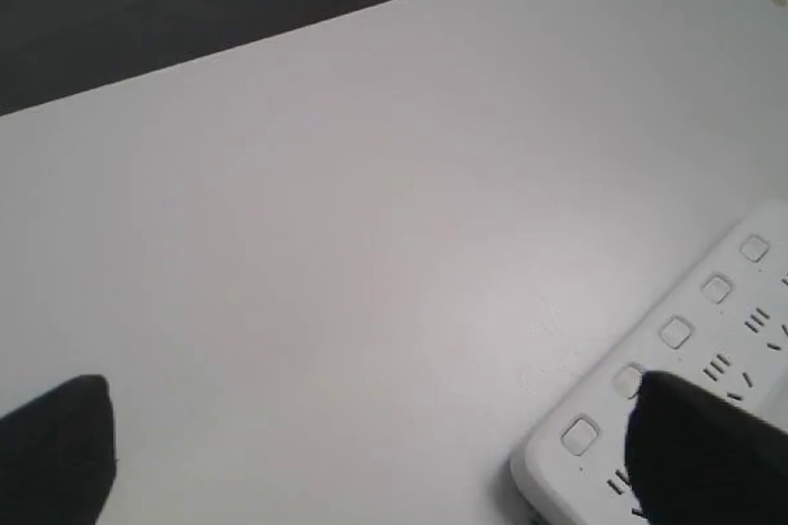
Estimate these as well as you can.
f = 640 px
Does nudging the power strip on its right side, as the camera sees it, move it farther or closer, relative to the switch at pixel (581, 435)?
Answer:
closer
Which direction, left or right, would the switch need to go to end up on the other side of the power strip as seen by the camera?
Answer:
right
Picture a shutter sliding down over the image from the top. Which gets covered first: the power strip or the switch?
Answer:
the power strip
